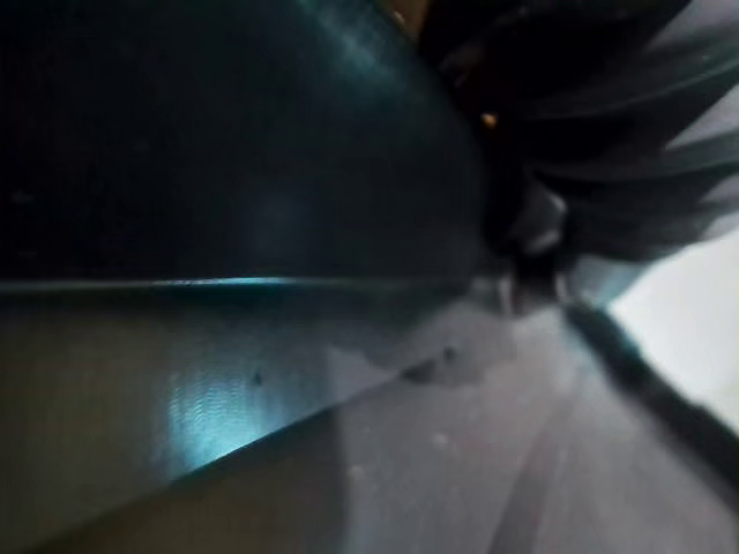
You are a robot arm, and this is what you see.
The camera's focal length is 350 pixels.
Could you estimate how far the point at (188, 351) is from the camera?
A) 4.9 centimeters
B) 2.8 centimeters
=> A
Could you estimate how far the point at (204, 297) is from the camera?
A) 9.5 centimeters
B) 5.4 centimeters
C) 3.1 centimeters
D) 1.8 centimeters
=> B
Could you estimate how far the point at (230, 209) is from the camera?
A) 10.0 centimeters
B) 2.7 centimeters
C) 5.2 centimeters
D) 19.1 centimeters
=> C
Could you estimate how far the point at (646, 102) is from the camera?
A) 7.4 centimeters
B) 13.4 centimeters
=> A
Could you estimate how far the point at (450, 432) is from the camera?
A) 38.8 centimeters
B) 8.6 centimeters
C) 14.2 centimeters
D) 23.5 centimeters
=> B
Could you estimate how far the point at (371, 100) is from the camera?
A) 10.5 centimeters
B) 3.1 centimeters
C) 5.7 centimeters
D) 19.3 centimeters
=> C
